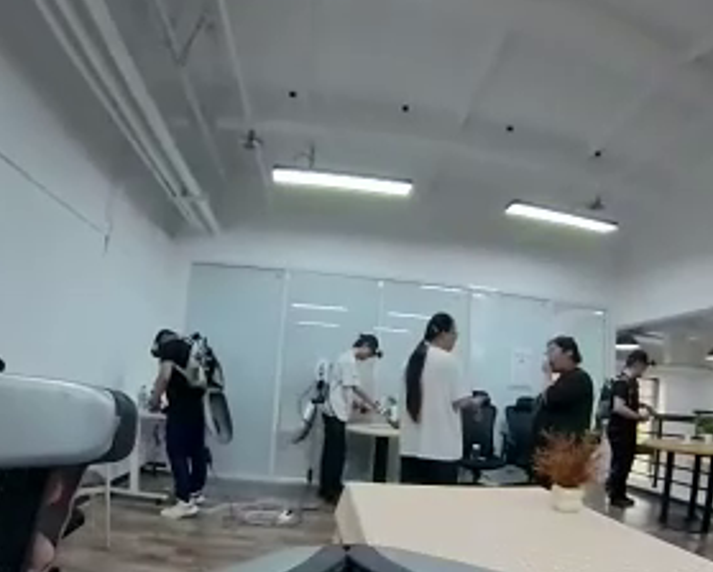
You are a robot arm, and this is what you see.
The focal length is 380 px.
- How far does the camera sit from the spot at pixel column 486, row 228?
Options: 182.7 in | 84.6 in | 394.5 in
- 182.7 in
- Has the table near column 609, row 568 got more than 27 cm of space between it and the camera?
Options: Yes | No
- Yes
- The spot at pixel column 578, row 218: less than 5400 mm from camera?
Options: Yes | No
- Yes
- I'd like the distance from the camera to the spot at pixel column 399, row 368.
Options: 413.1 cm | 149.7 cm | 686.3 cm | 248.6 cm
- 413.1 cm
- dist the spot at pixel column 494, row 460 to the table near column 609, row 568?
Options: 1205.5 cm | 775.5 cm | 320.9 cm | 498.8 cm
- 320.9 cm
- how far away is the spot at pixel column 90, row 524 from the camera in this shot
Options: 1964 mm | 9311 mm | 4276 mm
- 1964 mm
